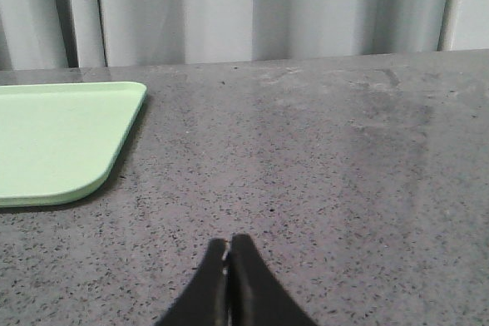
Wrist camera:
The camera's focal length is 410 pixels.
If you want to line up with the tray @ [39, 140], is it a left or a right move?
left
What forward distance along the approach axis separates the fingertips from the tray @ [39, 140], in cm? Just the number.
27.0
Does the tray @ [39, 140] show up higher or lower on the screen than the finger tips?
higher
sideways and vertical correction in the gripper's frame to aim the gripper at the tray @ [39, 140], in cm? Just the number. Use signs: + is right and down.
[-18.3, 5.2]
